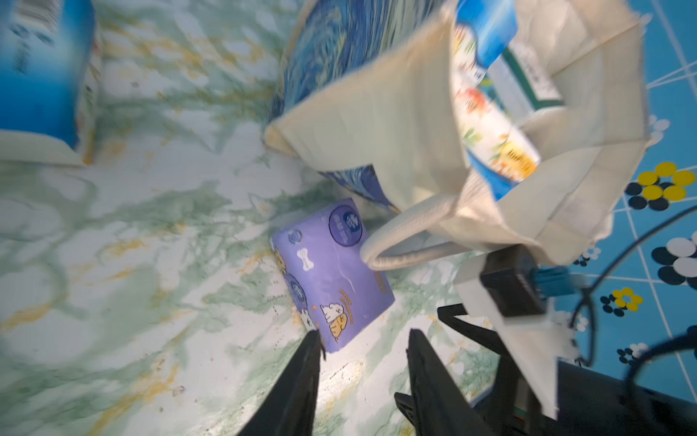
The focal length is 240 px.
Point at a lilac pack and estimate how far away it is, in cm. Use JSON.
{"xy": [342, 294], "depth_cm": 26.7}
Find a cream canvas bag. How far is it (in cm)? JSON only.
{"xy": [376, 121], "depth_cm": 16.3}
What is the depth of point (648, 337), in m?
0.519
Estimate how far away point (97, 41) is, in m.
0.232
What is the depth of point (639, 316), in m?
0.531
